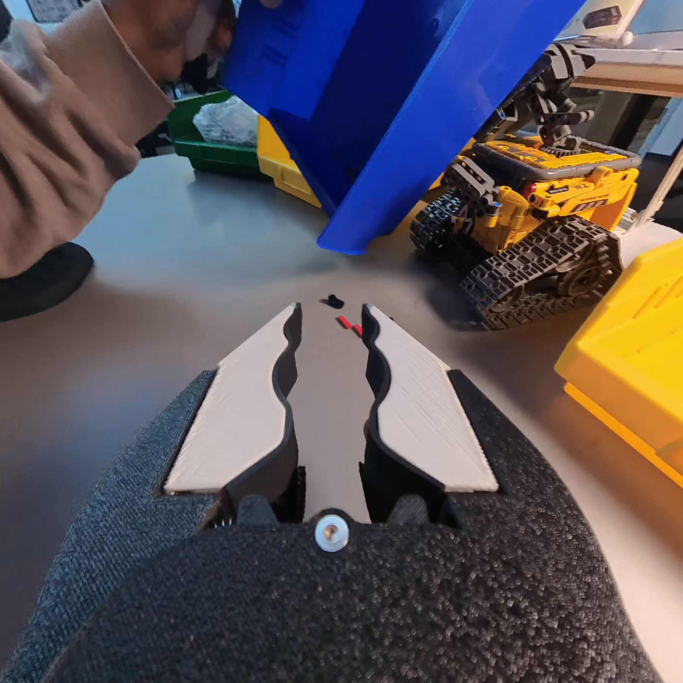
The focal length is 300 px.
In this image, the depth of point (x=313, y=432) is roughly 0.200 metres.
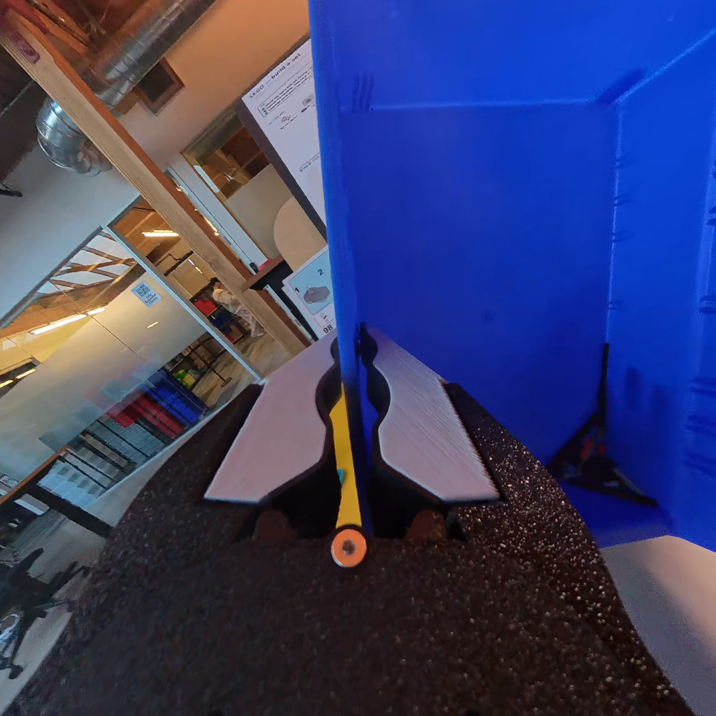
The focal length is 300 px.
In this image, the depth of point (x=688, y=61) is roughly 0.157 metres.
